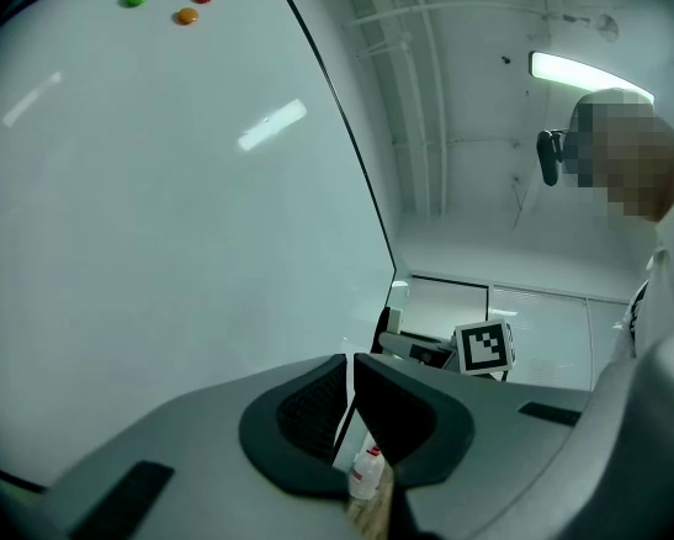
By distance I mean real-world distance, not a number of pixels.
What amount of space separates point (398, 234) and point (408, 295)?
870 mm

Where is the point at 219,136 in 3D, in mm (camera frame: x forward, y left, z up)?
(193, 157, 176)

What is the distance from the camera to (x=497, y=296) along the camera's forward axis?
1684 millimetres

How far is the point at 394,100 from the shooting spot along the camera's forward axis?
144.7 centimetres

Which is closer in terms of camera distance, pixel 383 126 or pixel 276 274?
pixel 276 274

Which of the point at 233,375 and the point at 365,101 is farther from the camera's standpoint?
the point at 365,101

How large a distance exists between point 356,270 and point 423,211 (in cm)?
228.9

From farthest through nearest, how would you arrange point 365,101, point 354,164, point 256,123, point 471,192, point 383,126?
1. point 471,192
2. point 383,126
3. point 365,101
4. point 354,164
5. point 256,123

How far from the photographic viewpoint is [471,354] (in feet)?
0.595

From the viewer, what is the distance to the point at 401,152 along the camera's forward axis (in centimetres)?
194.3

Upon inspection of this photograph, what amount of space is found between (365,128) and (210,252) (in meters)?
1.680

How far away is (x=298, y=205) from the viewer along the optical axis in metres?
0.336

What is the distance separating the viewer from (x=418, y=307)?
2.248 m

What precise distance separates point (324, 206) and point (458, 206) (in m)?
2.720

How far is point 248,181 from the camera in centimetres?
24.4

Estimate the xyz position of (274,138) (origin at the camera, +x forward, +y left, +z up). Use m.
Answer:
(0.263, 0.106, 0.216)

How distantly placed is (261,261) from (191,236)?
0.112 meters

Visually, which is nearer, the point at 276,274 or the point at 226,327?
the point at 226,327

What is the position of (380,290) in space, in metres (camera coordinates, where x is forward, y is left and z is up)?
(0.779, -0.184, -0.088)

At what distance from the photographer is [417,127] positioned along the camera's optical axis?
1427mm

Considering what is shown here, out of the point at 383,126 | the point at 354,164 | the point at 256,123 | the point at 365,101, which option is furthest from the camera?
the point at 383,126

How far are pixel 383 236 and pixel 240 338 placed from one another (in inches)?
25.12

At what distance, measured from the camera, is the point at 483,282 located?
1.753m
